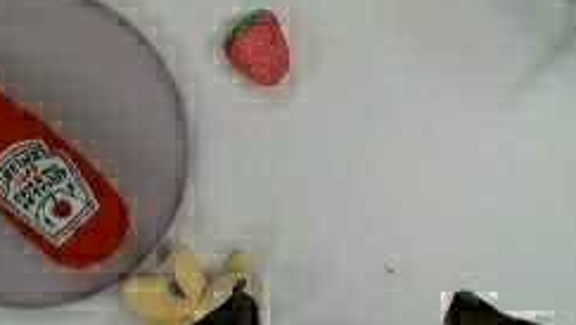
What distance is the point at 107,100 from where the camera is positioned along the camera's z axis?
0.56m

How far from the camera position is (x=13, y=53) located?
1.812 feet

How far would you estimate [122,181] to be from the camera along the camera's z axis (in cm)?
56.0

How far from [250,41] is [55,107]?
0.522ft

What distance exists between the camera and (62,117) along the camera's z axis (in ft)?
1.82

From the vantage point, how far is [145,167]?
56.4cm

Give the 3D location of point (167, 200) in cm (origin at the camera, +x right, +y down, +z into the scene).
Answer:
(-9.4, 3.0, 56.5)

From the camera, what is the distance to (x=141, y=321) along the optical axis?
564 millimetres

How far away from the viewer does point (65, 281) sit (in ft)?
1.81

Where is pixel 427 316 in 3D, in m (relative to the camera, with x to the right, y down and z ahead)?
(0.113, 0.126, 0.607)

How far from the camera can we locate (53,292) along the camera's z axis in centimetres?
55.1

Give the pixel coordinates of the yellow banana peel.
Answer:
[181,290]
